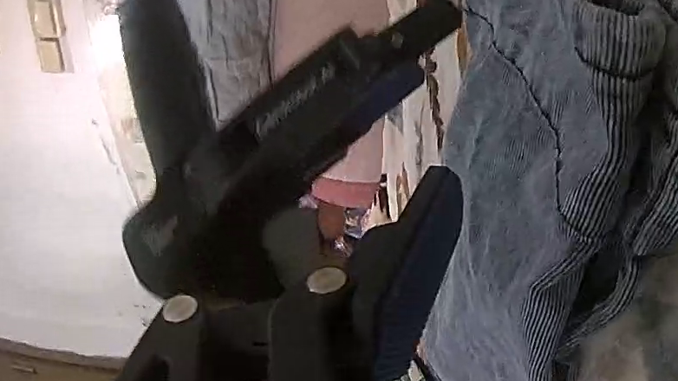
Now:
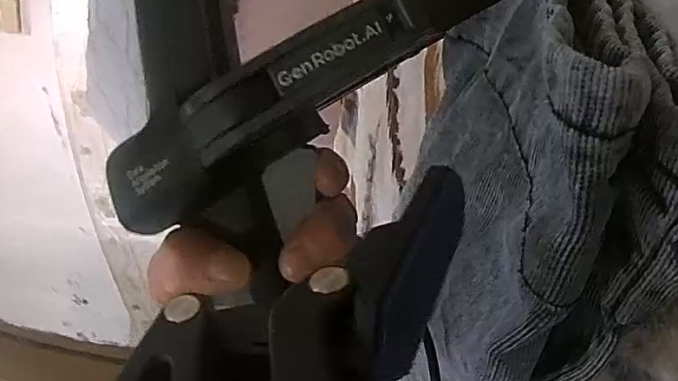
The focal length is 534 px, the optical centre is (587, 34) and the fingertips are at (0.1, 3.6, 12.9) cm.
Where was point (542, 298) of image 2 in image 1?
[579, 231]
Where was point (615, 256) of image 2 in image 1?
[637, 186]
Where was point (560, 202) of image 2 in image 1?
[591, 142]
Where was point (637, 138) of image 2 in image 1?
[656, 77]
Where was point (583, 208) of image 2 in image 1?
[616, 142]
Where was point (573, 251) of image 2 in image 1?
[608, 183]
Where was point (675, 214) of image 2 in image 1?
[675, 146]
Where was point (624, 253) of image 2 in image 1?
[643, 184]
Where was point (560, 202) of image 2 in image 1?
[591, 142]
